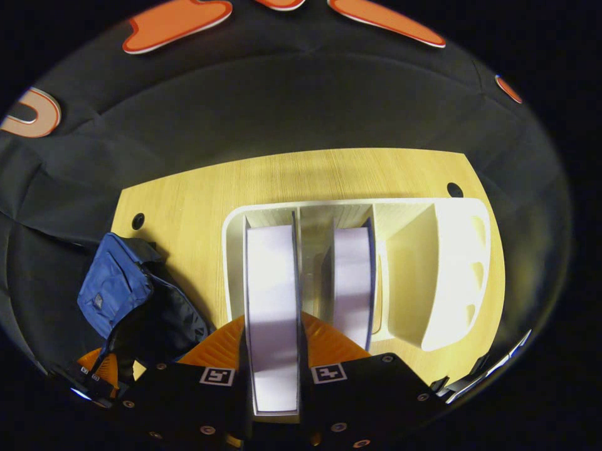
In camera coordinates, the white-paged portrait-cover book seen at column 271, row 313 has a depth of 12 cm.
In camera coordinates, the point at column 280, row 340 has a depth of 11 cm.
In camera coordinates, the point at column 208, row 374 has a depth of 6 cm.
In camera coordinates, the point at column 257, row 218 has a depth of 23 cm.
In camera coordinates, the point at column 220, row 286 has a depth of 37 cm.
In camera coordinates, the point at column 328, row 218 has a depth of 25 cm.
